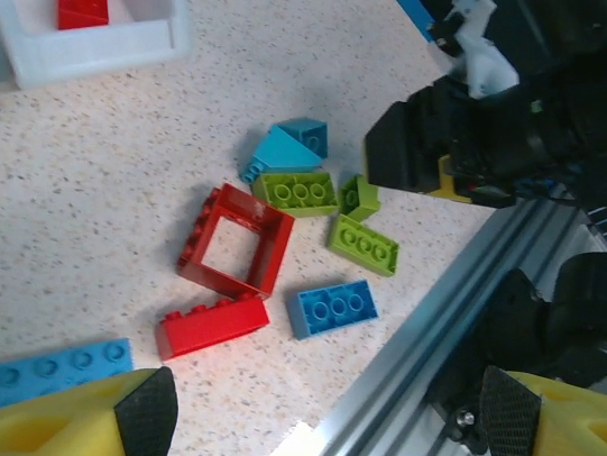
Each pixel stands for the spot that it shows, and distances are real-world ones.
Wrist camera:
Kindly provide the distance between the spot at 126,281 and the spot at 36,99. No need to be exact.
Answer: I'd say 5 inches.
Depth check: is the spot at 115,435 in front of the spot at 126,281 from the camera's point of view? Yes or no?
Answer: Yes
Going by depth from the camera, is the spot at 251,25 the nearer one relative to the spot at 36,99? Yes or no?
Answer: No
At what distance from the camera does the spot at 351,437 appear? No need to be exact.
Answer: Roughly 12 inches.
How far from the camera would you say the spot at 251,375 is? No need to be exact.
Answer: The camera is 12 inches from the spot at 251,375.
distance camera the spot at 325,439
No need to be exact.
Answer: Approximately 12 inches.
